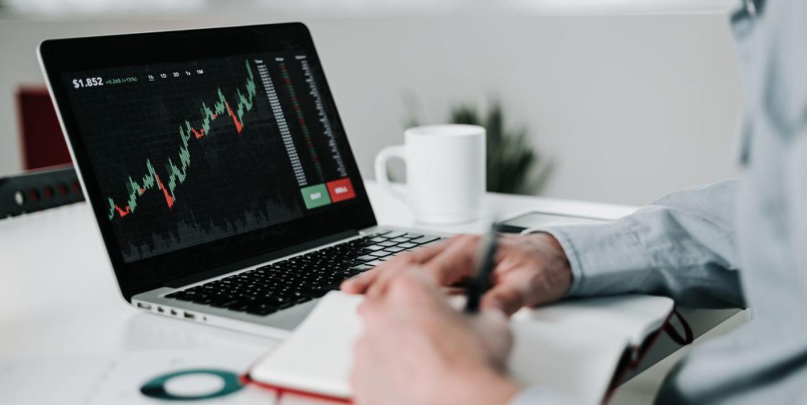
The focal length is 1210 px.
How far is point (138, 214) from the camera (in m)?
1.027
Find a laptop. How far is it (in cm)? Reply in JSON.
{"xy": [219, 171], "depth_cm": 110.0}
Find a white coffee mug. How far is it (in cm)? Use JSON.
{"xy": [440, 171], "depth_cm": 128.4}
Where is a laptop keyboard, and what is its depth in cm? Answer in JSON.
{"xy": [301, 274], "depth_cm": 101.9}
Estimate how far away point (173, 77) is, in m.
1.096
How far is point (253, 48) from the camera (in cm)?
117.5
